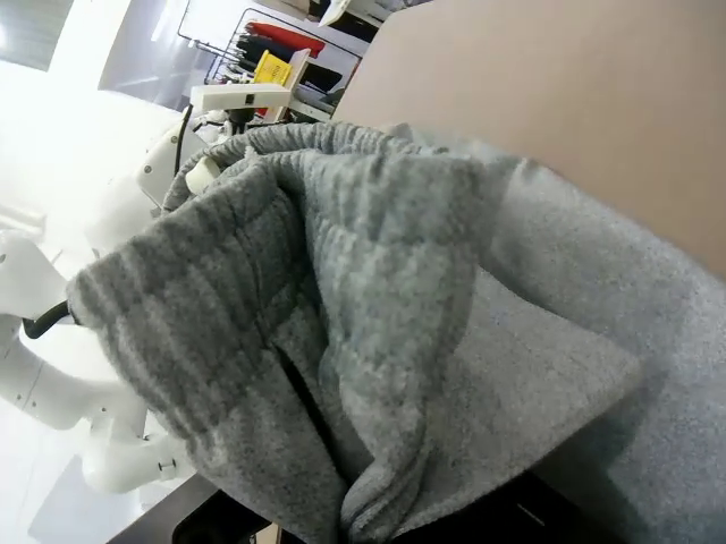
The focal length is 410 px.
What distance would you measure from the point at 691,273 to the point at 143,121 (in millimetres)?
4198

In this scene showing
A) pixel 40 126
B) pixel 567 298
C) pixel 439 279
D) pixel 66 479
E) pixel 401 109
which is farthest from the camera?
pixel 40 126

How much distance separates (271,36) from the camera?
10.663ft

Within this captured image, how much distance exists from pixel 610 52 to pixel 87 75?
434.3 centimetres

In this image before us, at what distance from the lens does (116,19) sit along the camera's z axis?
279.7 cm

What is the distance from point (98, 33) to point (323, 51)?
2.323 meters

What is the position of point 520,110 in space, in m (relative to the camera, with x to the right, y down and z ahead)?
(0.089, -0.099, 0.209)

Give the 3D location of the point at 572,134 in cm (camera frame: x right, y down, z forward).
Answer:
(9.8, -7.0, 16.8)

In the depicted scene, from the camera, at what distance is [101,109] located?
3.127m

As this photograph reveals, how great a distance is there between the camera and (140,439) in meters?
0.655

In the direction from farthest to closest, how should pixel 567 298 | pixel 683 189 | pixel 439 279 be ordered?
pixel 567 298 → pixel 683 189 → pixel 439 279

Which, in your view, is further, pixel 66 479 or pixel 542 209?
pixel 66 479

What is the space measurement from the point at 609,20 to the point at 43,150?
4.497 m

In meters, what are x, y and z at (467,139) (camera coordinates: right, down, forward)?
(0.068, -0.093, 0.251)

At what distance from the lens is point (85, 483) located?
0.889 meters

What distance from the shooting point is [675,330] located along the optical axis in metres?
0.102

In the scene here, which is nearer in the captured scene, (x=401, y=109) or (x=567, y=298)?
(x=567, y=298)

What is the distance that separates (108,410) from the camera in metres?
0.662

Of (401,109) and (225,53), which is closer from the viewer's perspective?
(401,109)

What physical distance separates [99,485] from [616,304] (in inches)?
31.29

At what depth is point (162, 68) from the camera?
4121mm

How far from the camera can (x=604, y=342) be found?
0.117 metres

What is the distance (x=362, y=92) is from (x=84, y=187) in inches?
153.95
